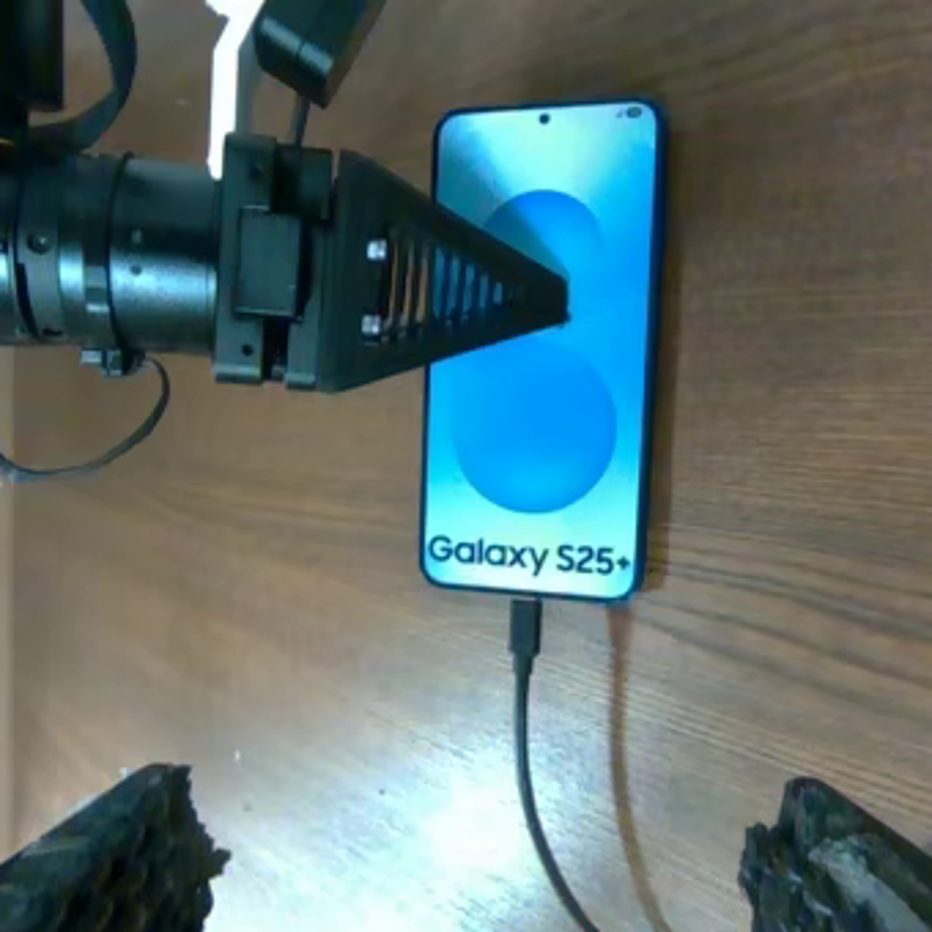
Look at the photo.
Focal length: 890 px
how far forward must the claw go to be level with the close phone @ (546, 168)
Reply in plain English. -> About 24cm, forward only.
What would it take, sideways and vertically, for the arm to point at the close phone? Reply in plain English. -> Correction is 2cm right and 5cm up.
